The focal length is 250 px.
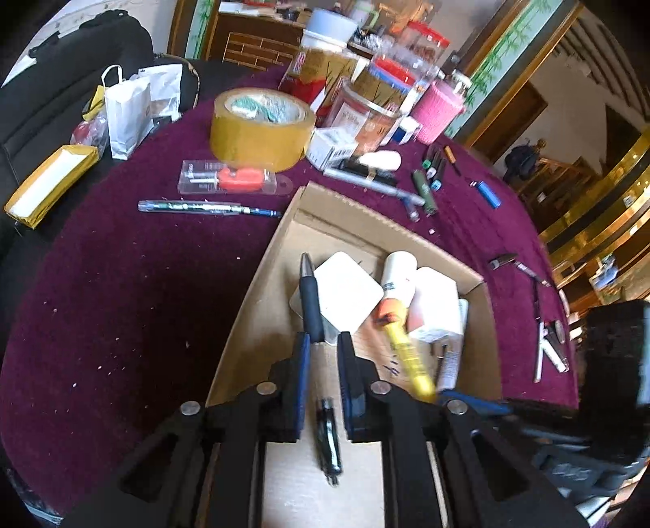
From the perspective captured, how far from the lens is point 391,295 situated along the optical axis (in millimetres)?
186

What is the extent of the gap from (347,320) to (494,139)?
5457 millimetres

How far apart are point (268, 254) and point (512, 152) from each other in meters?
3.69

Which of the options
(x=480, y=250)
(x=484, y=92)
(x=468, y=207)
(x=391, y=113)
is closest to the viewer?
(x=391, y=113)

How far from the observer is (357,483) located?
0.389ft

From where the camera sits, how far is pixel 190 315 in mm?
142

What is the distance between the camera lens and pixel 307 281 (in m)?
0.14

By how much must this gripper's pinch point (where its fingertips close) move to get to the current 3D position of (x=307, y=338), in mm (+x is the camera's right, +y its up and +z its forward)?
(-7, 5, -19)

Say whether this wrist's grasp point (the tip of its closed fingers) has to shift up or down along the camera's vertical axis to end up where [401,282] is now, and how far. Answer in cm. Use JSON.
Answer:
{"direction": "up", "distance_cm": 2.8}

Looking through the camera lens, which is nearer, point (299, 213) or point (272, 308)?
point (272, 308)

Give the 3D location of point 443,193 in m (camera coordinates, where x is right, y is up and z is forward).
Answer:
(0.202, 0.135, 0.371)

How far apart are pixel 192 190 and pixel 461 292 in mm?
279

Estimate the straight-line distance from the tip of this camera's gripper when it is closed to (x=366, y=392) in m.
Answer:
0.05

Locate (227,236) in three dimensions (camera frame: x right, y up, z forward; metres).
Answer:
(-0.073, 0.028, 0.180)

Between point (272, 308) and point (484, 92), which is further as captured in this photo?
point (484, 92)

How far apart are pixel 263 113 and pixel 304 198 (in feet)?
0.46

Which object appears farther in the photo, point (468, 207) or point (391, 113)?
point (468, 207)

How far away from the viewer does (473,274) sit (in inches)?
8.70

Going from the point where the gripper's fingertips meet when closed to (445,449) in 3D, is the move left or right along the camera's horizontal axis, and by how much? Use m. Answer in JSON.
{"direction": "right", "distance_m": 0.036}

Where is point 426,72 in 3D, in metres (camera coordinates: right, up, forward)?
(0.187, 0.368, 0.316)

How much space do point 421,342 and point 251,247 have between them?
158 mm

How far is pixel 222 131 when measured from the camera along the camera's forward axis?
0.634ft

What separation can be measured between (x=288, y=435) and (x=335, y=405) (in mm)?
89

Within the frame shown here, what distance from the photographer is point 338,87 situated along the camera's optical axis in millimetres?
259

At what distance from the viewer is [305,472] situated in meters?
0.11

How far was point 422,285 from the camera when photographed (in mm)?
195

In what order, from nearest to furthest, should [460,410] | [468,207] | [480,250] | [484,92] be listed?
[460,410], [480,250], [468,207], [484,92]
